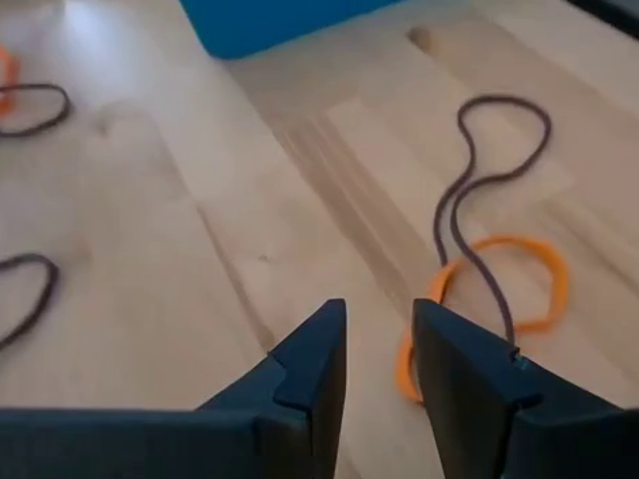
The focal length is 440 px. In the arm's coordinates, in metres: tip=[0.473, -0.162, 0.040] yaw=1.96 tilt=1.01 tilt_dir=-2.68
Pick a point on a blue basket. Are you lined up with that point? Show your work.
Blue basket: pixel (240, 26)
Going straight down, the gripper lands at: (388, 381)
Error right in the image ≈ -0.067 m
Error up in the image ≈ 0.183 m
Image right, in the arm's axes = (cos(yaw), sin(yaw)) = (cos(1.96), sin(1.96)) = (-0.379, 0.925)
Image up, in the arm's axes = (-sin(yaw), cos(yaw)) = (-0.925, -0.379)
Move = error right × image right + error up × image up = -0.067 × (-0.379, 0.925) + 0.183 × (-0.925, -0.379) = (-0.144, -0.131) m
Goal = tip + move = (0.473, -0.162) + (-0.144, -0.131) = (0.329, -0.293) m
Length of the move = √((-0.144)² + (-0.131)²) = 0.195 m
Lined up (within 0.02 m)? 0.195 ≥ 0.02, so no
